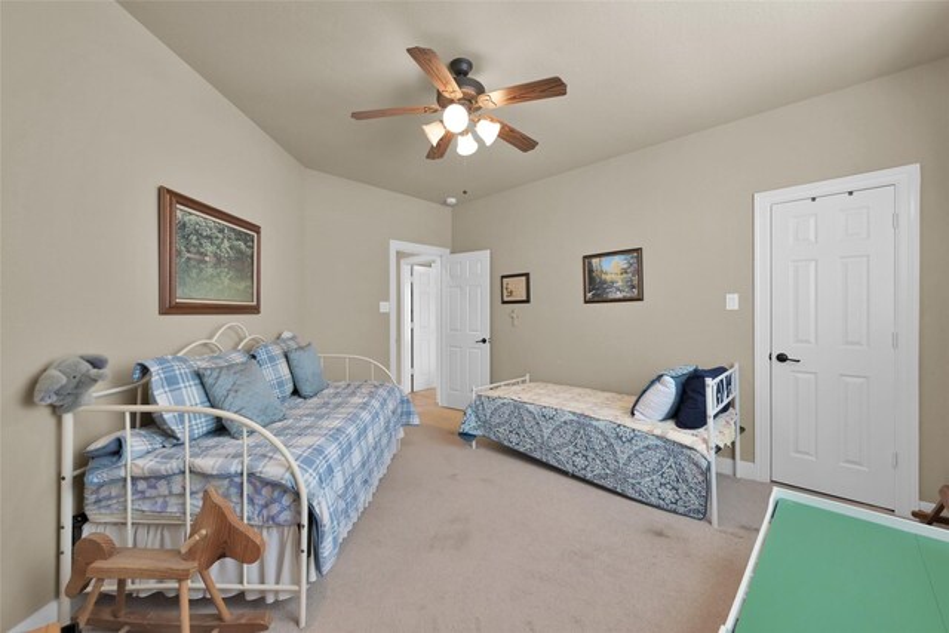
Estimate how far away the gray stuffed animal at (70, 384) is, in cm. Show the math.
Opposite edges: (105, 356), (55, 413)
Physical size ≈ 28.3 cm
Size in pixels = √((105 - 55)² + (413 - 356)²) = 76 px
Focal length ≈ 380 px
Distance from the camera = focal length · physical size / size in pixels = 380 · 28.3 / 76 = 141.5 cm
